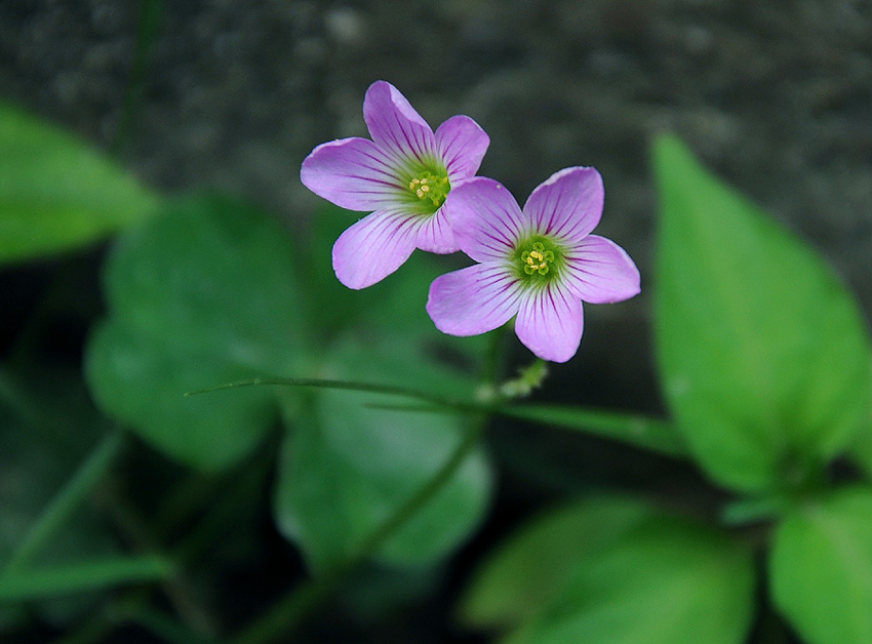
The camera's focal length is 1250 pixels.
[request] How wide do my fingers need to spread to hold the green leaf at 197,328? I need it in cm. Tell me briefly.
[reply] Maybe 2.0 cm.
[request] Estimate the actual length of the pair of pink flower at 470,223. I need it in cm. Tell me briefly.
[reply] close to 2.6 cm
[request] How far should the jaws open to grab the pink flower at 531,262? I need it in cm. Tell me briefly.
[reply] About 1.5 cm across.
